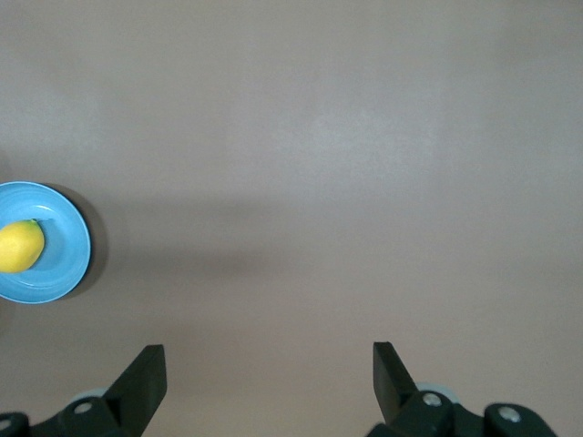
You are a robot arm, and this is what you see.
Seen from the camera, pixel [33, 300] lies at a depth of 56.8 cm.
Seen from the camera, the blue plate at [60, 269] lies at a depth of 57.5 cm.
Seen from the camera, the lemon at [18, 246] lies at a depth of 51.8 cm.
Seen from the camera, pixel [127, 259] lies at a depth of 58.8 cm.
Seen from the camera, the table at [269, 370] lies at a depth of 61.4 cm.
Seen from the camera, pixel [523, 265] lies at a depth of 58.9 cm.
